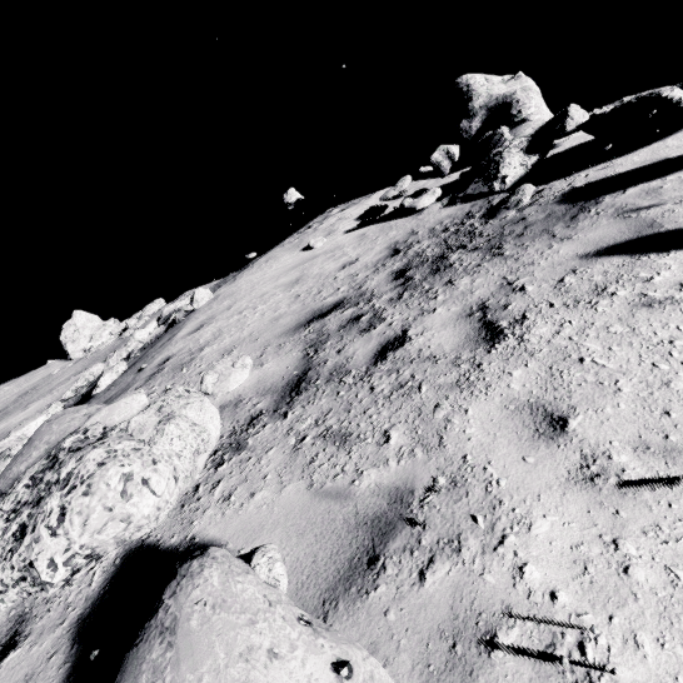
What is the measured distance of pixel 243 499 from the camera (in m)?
3.13

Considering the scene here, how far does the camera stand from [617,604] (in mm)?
1540

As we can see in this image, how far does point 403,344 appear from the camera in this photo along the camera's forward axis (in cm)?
426

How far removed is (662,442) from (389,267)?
5.24m

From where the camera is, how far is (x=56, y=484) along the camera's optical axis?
8.91 feet

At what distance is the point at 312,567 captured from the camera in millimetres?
2283

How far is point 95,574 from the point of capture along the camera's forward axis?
3087mm

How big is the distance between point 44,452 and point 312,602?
9.55 ft

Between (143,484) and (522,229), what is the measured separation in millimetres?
5788

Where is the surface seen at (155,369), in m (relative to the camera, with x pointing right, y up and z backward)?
(-3.00, -0.46, -6.38)

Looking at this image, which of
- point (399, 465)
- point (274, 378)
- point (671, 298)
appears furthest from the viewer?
point (274, 378)

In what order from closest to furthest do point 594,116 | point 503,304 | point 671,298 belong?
1. point 671,298
2. point 503,304
3. point 594,116

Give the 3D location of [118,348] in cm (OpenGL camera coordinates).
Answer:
(-1210, -40, -2139)

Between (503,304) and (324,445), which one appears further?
(503,304)

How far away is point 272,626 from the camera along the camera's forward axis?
5.42 ft

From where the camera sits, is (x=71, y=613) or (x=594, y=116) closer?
(x=71, y=613)

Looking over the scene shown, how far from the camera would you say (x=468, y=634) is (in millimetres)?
1635

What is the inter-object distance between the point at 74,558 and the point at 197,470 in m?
0.93

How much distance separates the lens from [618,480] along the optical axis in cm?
202

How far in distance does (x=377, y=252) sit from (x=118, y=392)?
5.43 meters

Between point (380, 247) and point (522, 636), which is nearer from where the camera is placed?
point (522, 636)

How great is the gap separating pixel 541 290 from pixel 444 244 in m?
2.94

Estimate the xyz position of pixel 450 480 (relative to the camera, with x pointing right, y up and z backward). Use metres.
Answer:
(0.66, -0.85, -2.40)
